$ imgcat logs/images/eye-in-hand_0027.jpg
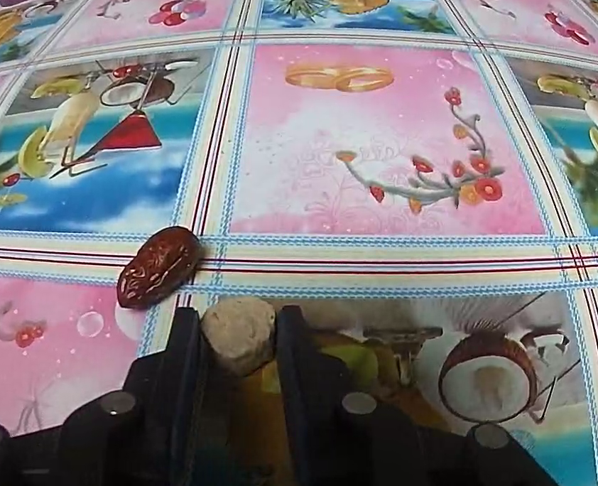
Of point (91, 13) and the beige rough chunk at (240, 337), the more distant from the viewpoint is point (91, 13).
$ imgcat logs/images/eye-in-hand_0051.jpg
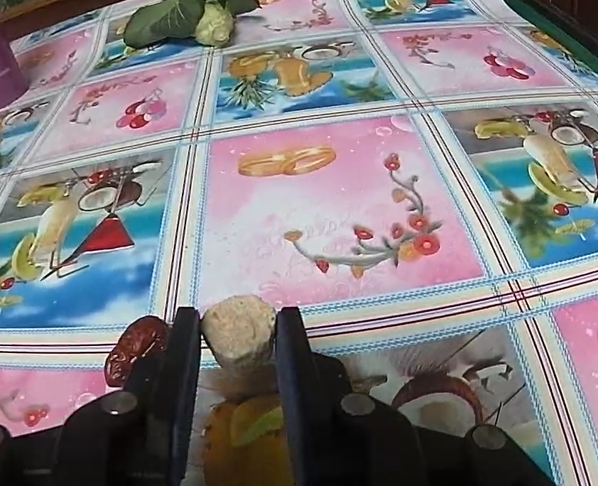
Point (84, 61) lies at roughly 424 millimetres from the camera.
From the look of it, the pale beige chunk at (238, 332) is 122 millimetres from the camera.
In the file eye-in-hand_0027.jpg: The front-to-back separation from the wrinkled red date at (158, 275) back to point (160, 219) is 27 millimetres.
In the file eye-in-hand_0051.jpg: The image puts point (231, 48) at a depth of 378 millimetres.
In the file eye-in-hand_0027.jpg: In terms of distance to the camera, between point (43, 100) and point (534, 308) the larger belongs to point (43, 100).
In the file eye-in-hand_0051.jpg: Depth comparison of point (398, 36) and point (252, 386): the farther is point (398, 36).
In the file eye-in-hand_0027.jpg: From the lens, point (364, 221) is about 158 millimetres away.
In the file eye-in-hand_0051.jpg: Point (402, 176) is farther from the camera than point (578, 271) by 55 millimetres.
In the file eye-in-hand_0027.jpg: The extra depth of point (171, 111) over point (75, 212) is 35 millimetres.
